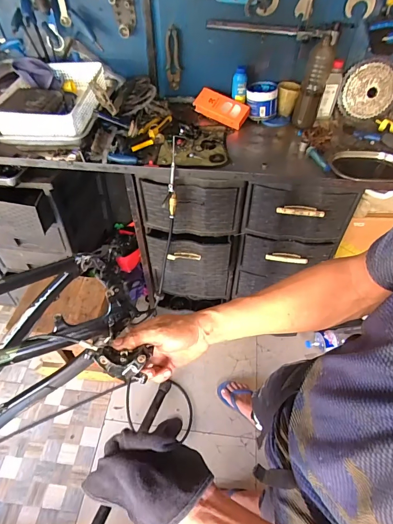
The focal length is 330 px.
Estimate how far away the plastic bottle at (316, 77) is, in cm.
103.3
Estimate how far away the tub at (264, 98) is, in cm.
112.8
